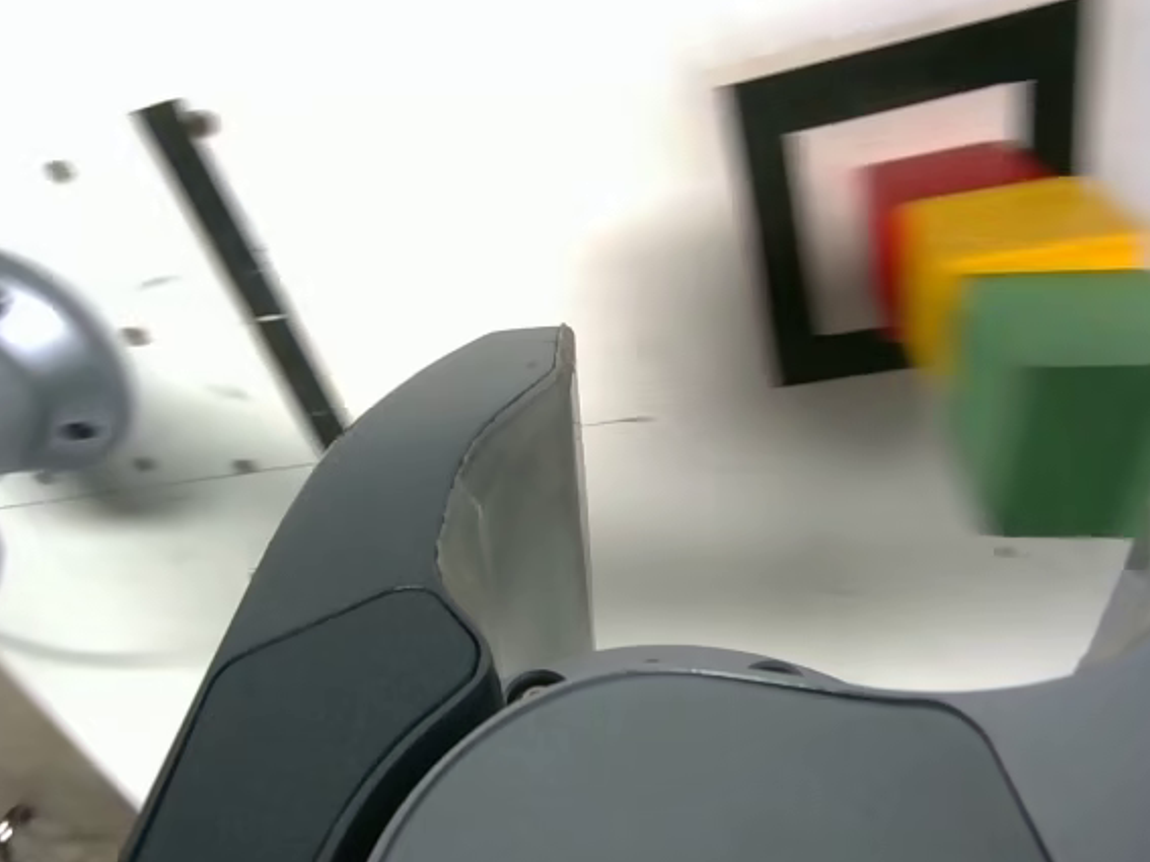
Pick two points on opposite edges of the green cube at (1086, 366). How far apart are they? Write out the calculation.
Real size: about 5.3 cm
Opposite edges: (1086, 272), (1086, 536)
Apparent size = 536 - 272 = 264 px
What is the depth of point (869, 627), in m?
0.345
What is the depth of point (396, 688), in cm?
6.6
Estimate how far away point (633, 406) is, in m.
0.300
